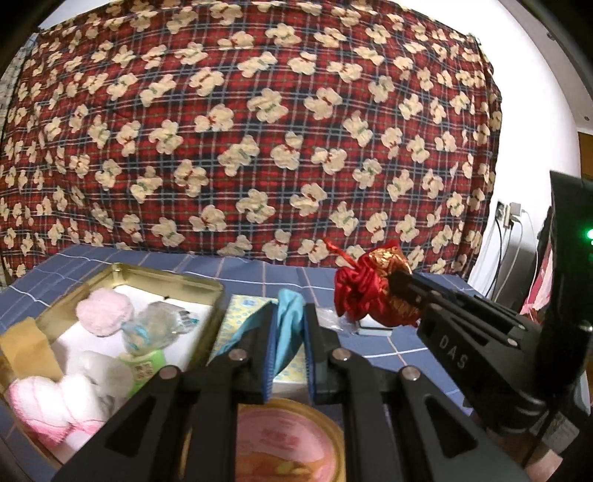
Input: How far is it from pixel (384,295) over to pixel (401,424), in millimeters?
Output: 117mm.
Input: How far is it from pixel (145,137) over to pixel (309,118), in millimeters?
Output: 333mm.
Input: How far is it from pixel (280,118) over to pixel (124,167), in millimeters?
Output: 341mm.
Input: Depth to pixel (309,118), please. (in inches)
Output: 15in.
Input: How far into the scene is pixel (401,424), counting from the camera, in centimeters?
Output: 5cm.
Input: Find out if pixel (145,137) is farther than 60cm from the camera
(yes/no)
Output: No.
